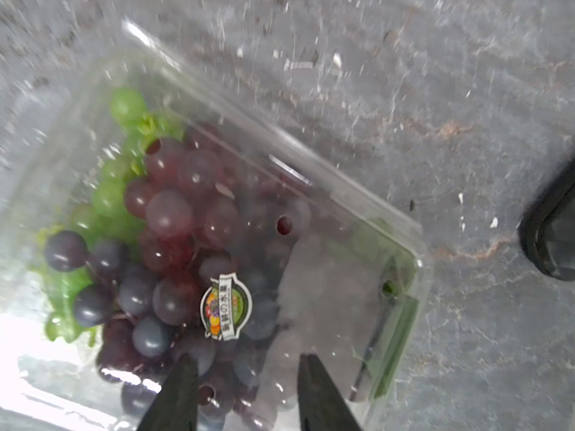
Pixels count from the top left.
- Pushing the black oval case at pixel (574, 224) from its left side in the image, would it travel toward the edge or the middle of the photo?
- the edge
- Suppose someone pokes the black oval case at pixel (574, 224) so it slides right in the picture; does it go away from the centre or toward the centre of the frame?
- away from the centre
